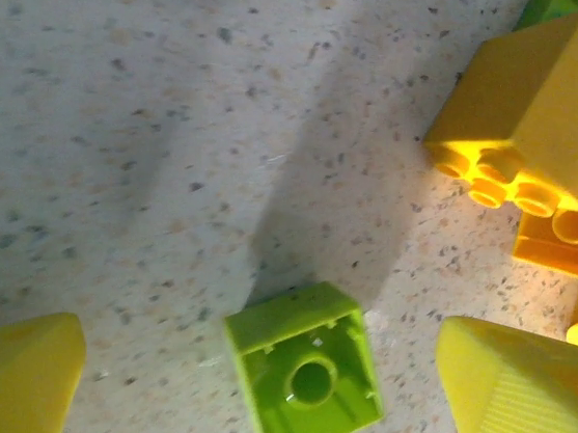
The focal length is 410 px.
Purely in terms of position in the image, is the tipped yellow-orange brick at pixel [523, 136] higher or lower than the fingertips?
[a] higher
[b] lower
a
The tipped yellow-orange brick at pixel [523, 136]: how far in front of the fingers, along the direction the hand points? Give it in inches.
0.9 inches
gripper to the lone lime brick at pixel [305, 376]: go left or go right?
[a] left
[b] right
b
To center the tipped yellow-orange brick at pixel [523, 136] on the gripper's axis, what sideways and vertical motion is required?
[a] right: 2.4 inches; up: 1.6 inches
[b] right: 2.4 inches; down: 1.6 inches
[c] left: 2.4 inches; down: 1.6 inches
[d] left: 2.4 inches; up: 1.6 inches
a
